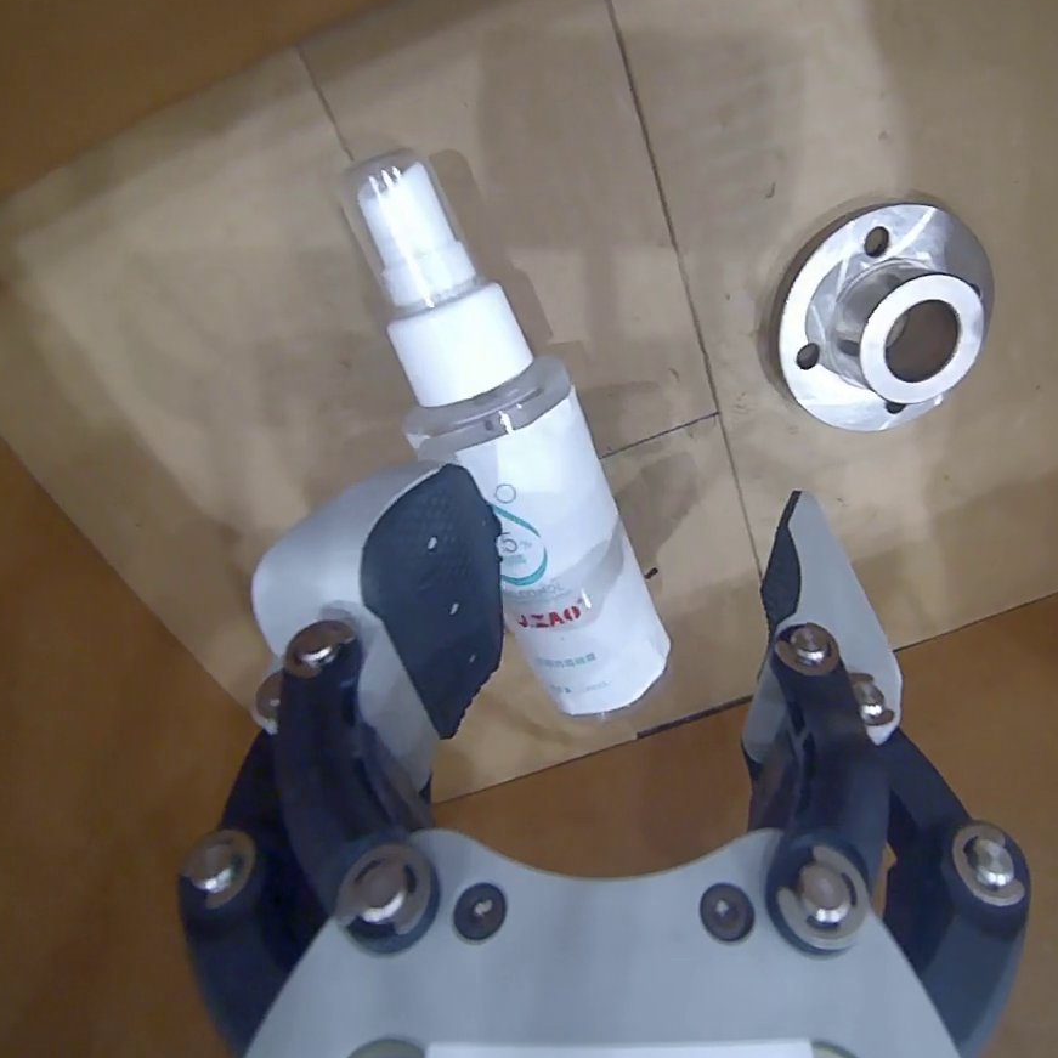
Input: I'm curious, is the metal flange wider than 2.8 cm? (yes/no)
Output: yes
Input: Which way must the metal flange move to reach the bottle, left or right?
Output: left
